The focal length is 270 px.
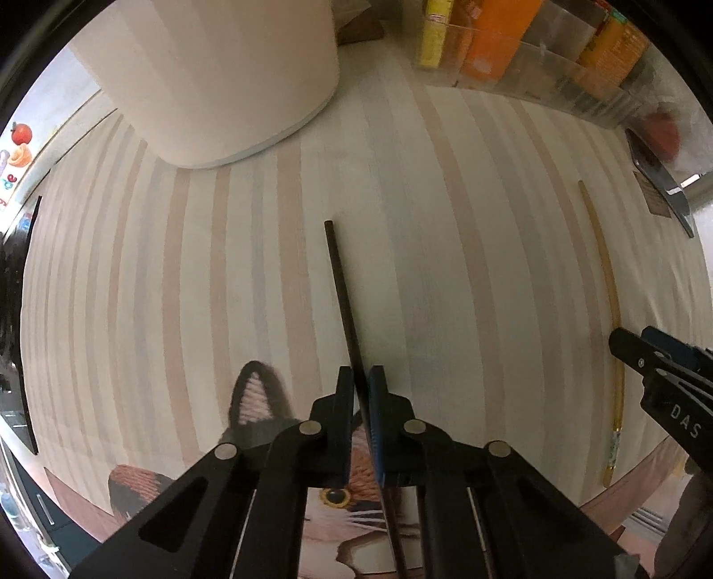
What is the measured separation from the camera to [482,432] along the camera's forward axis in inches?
5.29

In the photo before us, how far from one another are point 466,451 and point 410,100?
22.5cm

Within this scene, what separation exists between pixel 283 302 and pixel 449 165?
0.455 feet

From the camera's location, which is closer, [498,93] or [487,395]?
[487,395]

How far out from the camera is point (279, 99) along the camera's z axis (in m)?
0.133

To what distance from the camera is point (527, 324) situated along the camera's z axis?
0.145m

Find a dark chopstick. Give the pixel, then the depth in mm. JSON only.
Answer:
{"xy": [341, 289], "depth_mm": 151}

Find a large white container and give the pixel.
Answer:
(223, 80)

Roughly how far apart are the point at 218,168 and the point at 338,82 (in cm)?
11.9

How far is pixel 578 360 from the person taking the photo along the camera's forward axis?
0.452 ft

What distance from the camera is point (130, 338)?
150 mm

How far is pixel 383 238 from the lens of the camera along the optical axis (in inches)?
6.15

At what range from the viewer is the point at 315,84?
5.66 inches

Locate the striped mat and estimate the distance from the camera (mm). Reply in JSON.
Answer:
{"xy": [445, 267], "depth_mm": 152}

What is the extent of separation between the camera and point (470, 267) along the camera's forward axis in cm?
15.2

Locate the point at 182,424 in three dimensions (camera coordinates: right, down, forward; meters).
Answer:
(-0.115, 0.085, 0.142)

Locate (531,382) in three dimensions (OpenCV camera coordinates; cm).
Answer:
(10.8, 5.2, 13.7)

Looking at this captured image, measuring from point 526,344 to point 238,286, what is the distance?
0.582 feet
